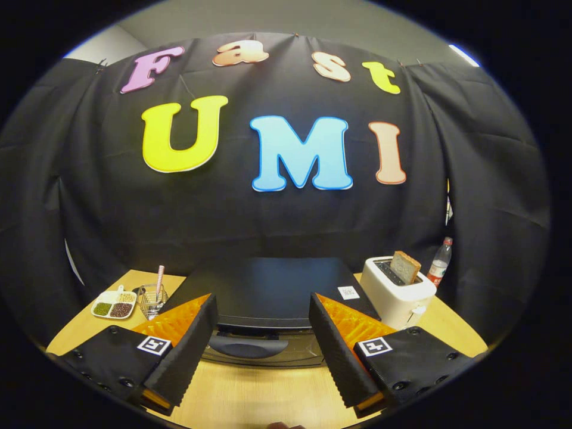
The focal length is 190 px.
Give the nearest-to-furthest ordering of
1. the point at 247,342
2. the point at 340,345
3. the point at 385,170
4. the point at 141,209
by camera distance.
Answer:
the point at 340,345 < the point at 247,342 < the point at 141,209 < the point at 385,170

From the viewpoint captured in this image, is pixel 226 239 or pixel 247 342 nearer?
pixel 247 342

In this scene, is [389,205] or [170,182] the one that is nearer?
[170,182]

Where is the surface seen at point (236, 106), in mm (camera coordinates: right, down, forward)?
(-155, -412, 525)

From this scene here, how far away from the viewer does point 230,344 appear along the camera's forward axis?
6.76 inches

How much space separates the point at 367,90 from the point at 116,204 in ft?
3.710

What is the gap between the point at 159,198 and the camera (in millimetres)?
519

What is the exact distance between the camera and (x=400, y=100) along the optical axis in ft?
2.055

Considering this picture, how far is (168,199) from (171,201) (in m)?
0.014

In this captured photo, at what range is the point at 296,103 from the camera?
559 mm

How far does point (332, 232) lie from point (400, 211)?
0.327 metres

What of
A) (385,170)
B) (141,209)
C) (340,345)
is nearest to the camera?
(340,345)

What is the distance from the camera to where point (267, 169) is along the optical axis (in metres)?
0.578

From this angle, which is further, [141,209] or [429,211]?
[429,211]

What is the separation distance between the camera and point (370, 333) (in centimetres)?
7.7

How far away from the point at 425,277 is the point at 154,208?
31.73 inches

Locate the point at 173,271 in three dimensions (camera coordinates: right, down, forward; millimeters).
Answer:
(-396, 234, 565)

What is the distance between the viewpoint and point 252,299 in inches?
10.51

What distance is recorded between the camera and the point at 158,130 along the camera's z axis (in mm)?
470

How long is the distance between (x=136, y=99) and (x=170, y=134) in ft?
0.977

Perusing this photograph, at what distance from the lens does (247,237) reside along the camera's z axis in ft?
1.962

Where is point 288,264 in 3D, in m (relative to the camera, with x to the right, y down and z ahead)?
(0.006, 0.123, 0.402)

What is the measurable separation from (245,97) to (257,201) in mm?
418
